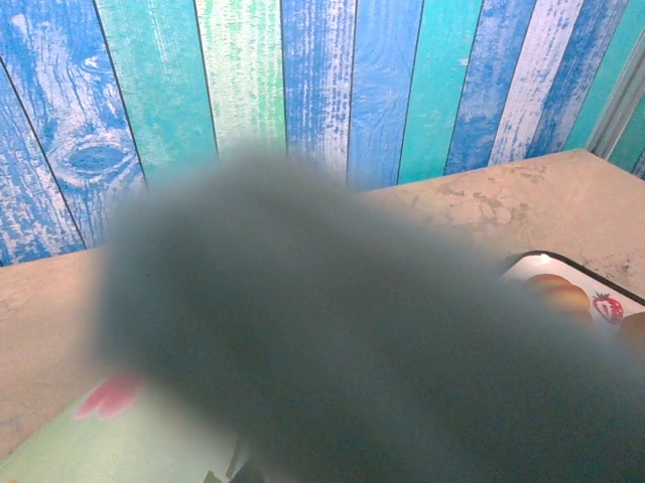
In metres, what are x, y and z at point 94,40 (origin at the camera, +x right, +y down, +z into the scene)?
(-0.236, -0.206, 0.398)

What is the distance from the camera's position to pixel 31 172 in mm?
445

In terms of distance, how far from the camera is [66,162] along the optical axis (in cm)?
45.3

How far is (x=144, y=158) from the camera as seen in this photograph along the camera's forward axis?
485 millimetres

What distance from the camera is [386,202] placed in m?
0.602

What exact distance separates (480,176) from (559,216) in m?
0.143

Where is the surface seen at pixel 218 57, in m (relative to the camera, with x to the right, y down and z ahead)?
(-0.123, -0.213, 0.452)

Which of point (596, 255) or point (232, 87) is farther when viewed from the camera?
point (596, 255)

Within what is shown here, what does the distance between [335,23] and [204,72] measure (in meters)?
0.170

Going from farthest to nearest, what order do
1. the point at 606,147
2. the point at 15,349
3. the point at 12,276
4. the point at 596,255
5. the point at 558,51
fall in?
the point at 606,147 > the point at 558,51 > the point at 596,255 > the point at 12,276 > the point at 15,349

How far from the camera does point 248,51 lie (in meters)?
0.460

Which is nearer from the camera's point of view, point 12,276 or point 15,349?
point 15,349

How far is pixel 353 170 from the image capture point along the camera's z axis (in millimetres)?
615

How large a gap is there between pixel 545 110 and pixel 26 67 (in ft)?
2.491

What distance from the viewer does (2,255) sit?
484 mm

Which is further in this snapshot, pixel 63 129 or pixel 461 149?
pixel 461 149

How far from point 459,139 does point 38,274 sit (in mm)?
636

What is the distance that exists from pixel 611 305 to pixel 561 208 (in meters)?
0.206

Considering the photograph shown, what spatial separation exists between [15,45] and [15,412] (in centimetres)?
34.2

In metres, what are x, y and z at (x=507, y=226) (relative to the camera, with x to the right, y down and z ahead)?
(0.263, -0.022, 0.563)

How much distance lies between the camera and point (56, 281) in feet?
1.506

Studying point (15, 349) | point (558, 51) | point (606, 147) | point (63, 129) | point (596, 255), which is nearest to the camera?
point (15, 349)

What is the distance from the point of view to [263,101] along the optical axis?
501 millimetres
